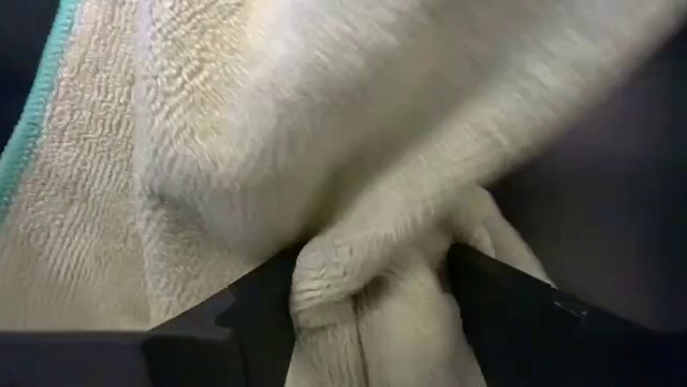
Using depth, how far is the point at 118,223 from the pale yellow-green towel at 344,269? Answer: about 7.7 cm
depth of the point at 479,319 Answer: about 8.6 cm
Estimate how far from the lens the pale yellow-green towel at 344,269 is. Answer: about 8.8 cm
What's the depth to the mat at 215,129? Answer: about 9.1 cm
